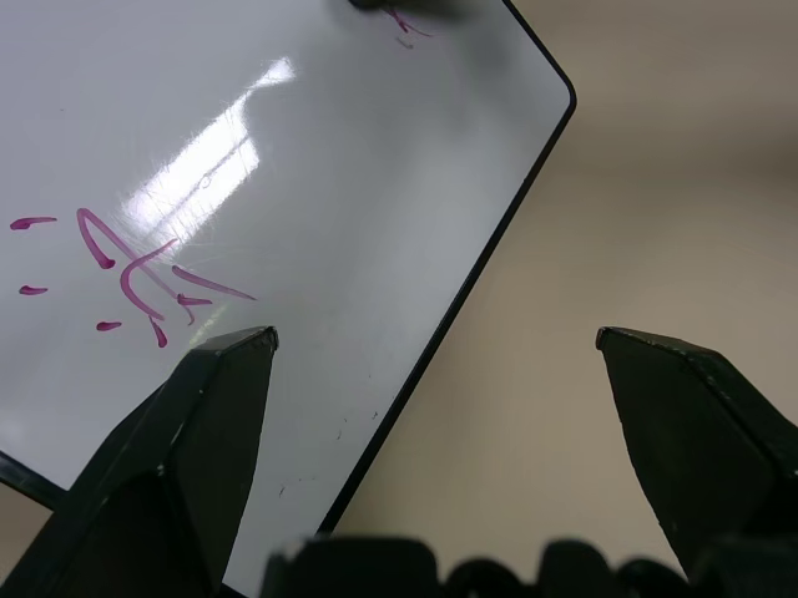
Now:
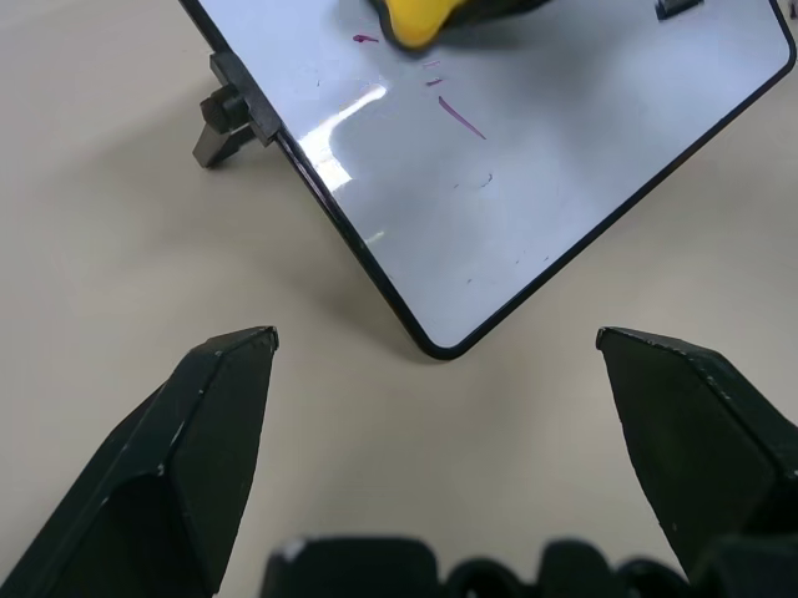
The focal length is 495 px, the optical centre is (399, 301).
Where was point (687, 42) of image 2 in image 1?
[469, 109]
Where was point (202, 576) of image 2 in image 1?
on the gripper
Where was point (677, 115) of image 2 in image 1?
[481, 190]
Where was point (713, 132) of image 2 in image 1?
[523, 194]
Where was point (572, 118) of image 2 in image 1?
[363, 238]
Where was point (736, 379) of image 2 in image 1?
on the gripper
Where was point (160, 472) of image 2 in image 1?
on the gripper
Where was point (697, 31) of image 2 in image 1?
[476, 95]
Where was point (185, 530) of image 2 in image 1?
on the gripper
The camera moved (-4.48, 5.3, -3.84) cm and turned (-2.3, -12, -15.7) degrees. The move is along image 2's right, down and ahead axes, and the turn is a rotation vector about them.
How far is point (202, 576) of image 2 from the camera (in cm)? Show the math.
In image 1: it moves with the camera, so can't triangulate
Depth ≈ 6.5 cm
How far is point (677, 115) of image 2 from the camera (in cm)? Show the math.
In image 1: (481, 190)
Lens distortion: small
With the camera's turn undone = (481, 190) rotated by (2.3, 12, 15.7) degrees = (626, 204)
Parallax in y = 204 - 115 = 89 px
Pixels from centre = 204 - 301 = -97 px
Depth = (focal length × move down - pixels from centre × move ahead) / parallax = (495 × 5.3 - (-97) × (-3.84)) / 89 = (2623.5 - 372.48) / 89 = 2251.02 / 89 = 25.3 cm
